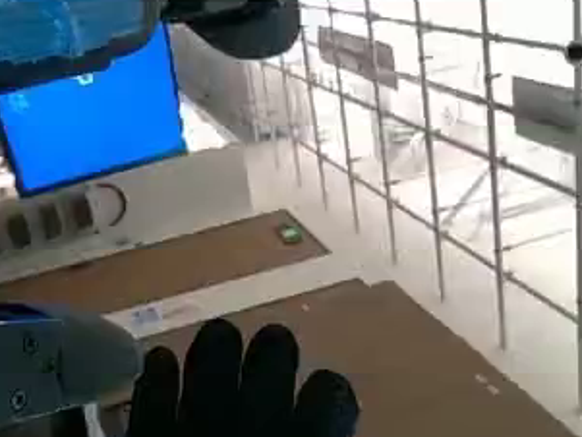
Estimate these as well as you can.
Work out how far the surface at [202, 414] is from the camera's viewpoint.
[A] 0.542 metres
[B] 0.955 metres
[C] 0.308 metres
C
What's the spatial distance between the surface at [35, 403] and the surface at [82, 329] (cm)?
1.5 centimetres
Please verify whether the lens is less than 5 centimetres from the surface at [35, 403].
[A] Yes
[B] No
B
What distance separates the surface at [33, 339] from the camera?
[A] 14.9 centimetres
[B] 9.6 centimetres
B
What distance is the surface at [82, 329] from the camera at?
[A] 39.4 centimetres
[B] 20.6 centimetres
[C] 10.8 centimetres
C
